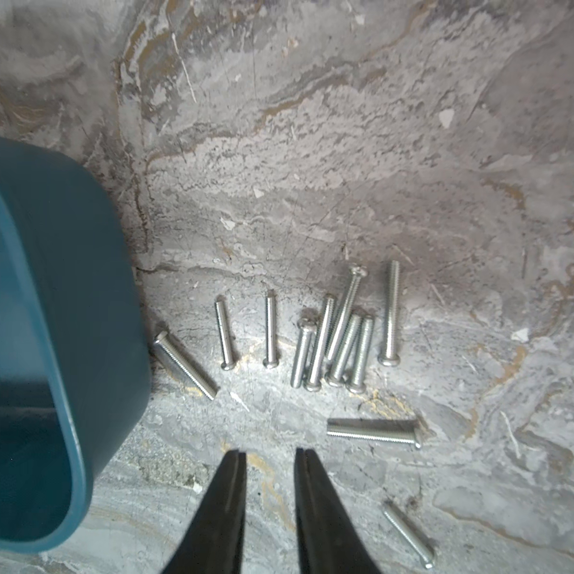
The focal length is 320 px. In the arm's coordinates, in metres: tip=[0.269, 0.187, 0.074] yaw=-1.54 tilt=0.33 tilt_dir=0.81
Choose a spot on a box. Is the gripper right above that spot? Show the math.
Box: at (71, 279)
Spot straight below the gripper: (307, 364)
Offset right in the image: about -0.082 m
Offset up in the image: about 0.045 m
Image right, in the arm's axes = (cos(yaw), sin(yaw)) = (cos(-1.54), sin(-1.54)) = (0.031, -1.000)
Image up, in the arm's axes = (-sin(yaw), cos(yaw)) = (1.000, 0.031)
Move = offset right * image right + offset up * image up = -0.082 * (0.031, -1.000) + 0.045 * (1.000, 0.031) = (0.042, 0.083) m
Target = tip + move = (0.269, 0.187) + (0.042, 0.083) = (0.311, 0.270) m
Length of the move = sqrt(0.042^2 + 0.083^2) = 0.093 m
Lined up (within 0.02 m)? 0.093 >= 0.02, so no
